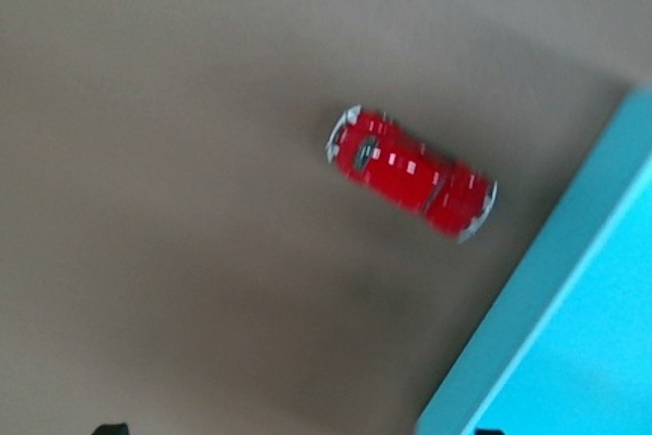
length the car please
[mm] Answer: ~120 millimetres
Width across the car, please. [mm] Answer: ~47 millimetres
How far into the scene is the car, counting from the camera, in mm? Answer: ~374 millimetres
